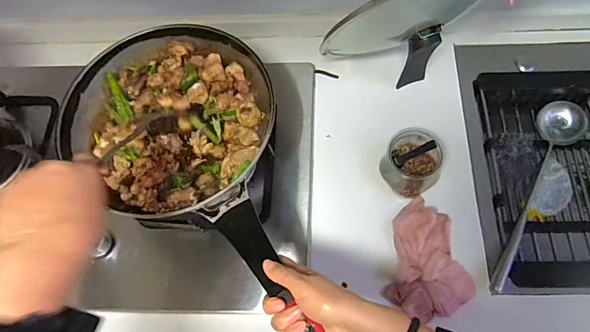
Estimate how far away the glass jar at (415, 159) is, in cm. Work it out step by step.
Opposite edges: (411, 128), (411, 198)
Physical span ≈ 11.1 cm
Span in the image = 198 - 128 = 70 px
Focal length ≈ 400 px
Distance = focal length · physical span / span in the image = 400 · 11.1 / 70 = 63.4 cm
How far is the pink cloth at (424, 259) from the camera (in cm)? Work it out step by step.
Opposite edges: (421, 196), (421, 322)
Physical span ≈ 18.9 cm
Span in the image = 322 - 196 = 126 px
Distance = focal length · physical span / span in the image = 400 · 18.9 / 126 = 60.0 cm
